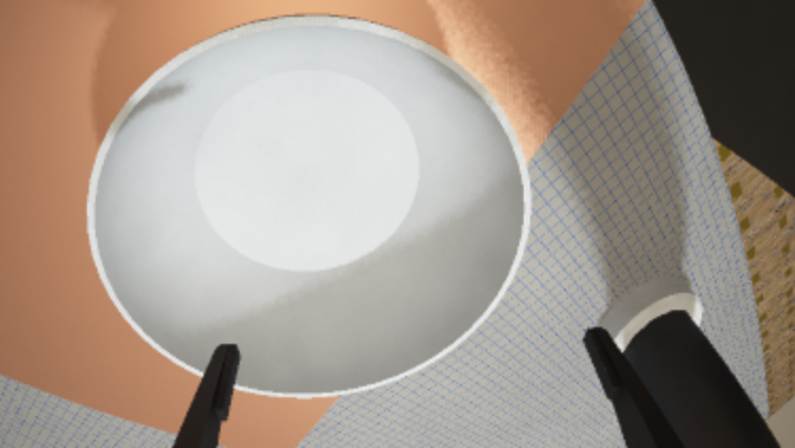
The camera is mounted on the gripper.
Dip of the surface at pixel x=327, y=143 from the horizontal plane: 0°
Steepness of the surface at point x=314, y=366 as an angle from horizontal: 78°
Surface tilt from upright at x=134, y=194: 25°
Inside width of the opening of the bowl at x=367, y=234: 0.151 metres
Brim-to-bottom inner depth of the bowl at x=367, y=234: 0.056 metres
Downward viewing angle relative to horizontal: 56°
